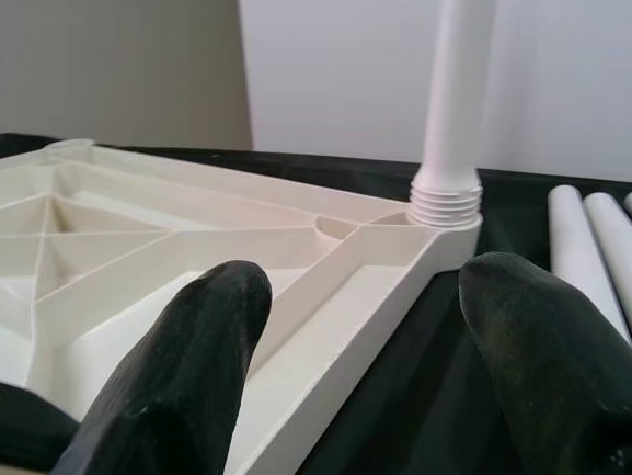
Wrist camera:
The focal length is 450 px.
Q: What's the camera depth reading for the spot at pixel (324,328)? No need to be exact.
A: Roughly 252 mm from the viewpoint.
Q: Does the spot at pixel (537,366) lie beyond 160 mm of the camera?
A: no
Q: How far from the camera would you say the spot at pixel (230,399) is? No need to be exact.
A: Around 71 mm.
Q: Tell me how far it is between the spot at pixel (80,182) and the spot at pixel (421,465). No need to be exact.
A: 429 mm
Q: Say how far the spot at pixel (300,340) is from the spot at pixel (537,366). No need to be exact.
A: Around 181 mm.
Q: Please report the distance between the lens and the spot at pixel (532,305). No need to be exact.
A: 72 mm, roughly.
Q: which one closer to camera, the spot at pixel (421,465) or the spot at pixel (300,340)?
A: The closer one is the spot at pixel (421,465).
